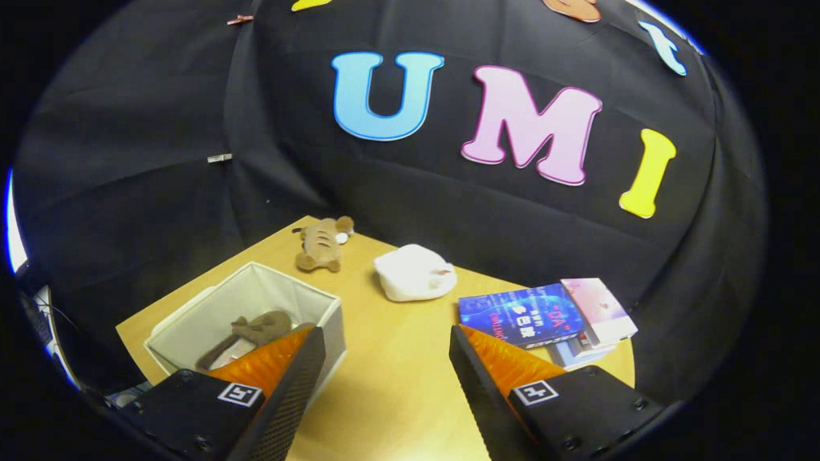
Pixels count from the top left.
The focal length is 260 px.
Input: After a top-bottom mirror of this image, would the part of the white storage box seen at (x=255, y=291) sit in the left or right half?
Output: left
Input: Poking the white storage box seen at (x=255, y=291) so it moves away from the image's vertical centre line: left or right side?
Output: right
